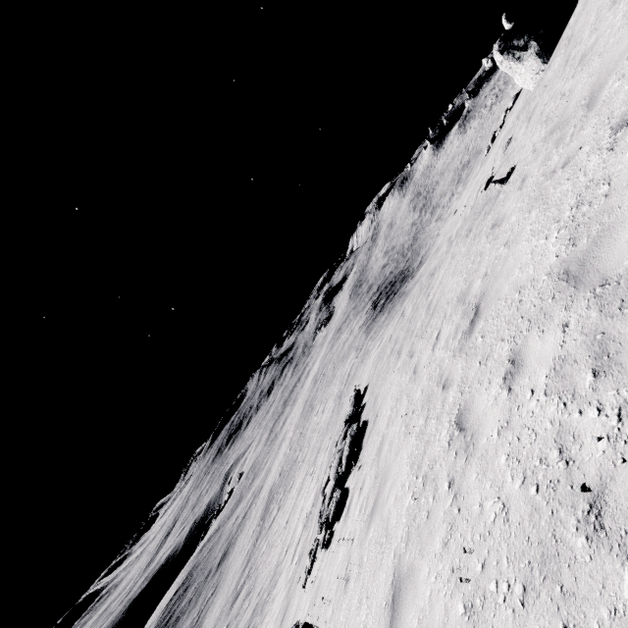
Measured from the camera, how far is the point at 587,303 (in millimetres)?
2863

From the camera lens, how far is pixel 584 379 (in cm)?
245

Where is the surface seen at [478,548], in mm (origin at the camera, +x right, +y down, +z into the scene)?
(1401, 1994, 2676)

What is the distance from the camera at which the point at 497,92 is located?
59750 millimetres

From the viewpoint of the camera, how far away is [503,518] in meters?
2.55

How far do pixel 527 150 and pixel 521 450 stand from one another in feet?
29.3

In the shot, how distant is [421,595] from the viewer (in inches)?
124

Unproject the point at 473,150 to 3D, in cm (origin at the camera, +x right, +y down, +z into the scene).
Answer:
(2847, -2917, 5606)

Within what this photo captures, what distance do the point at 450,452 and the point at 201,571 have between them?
65.0 meters

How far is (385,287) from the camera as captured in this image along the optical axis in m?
50.2

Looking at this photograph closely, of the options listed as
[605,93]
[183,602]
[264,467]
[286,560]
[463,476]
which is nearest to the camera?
[463,476]

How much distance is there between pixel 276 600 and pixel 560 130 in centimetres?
2563

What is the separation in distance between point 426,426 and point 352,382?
68.7 ft

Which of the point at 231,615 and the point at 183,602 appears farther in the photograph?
the point at 183,602

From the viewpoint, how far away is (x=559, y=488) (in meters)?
2.17

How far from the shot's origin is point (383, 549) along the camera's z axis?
15.6 ft

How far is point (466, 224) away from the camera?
13.4 meters

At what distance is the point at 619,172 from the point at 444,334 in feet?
14.7

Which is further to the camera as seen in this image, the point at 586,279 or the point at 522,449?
the point at 586,279

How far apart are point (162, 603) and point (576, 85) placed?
279ft

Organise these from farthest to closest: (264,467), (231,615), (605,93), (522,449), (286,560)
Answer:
(264,467)
(231,615)
(286,560)
(605,93)
(522,449)

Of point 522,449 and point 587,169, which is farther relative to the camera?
point 587,169

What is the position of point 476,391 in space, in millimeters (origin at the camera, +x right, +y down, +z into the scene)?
(2186, 1037, 4227)
